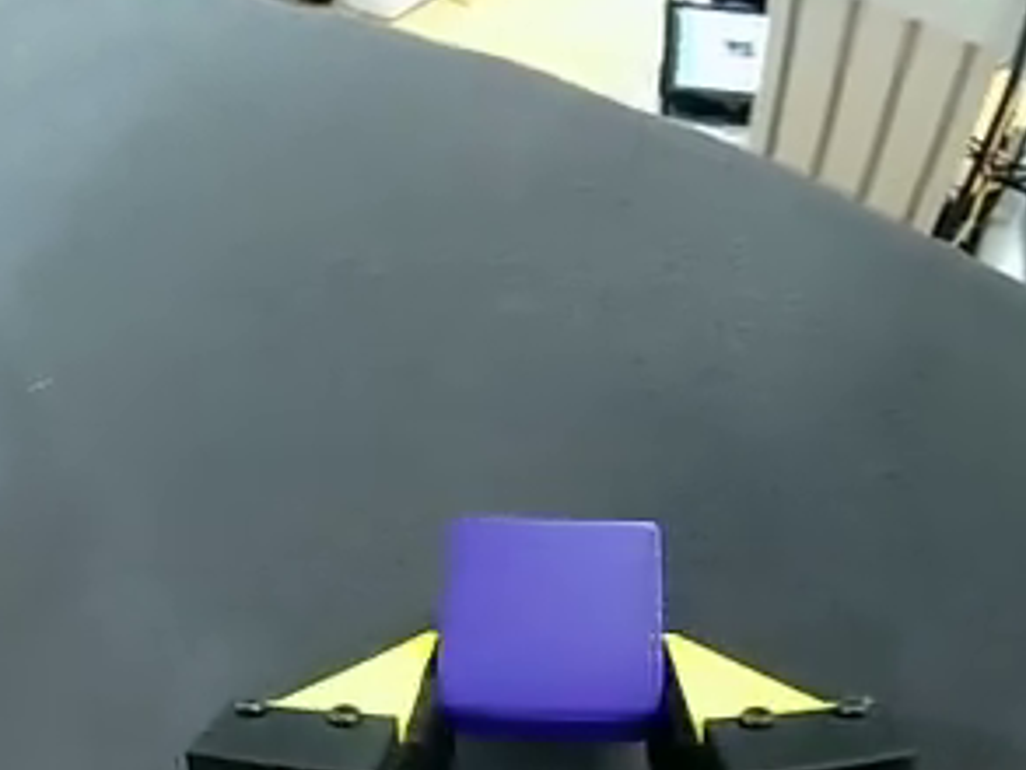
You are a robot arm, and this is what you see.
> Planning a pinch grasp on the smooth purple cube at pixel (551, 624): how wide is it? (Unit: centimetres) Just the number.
3.0
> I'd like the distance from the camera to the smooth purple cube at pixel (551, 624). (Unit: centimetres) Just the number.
9.4
